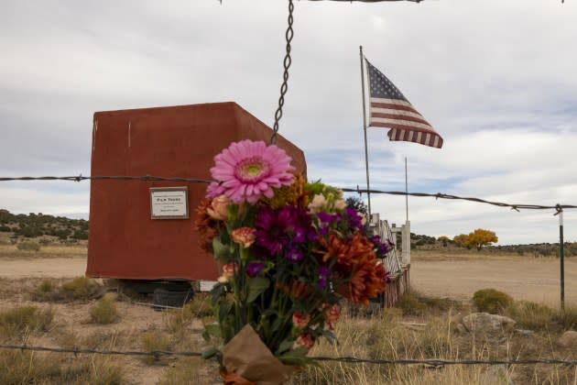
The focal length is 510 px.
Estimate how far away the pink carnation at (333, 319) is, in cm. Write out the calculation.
Endpoints: (332, 305), (332, 330)
Physical size ≈ 7.8 cm
Size in the image = 330 - 305 = 25 px
Distance = focal length * physical size / size in the image = 510 * 7.8 / 25 = 159.1 cm
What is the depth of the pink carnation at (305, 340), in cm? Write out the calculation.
Endpoints: (296, 341), (315, 341)
Physical size ≈ 5.6 cm
Size in the image = 315 - 296 = 19 px
Distance = focal length * physical size / size in the image = 510 * 5.6 / 19 = 150.3 cm
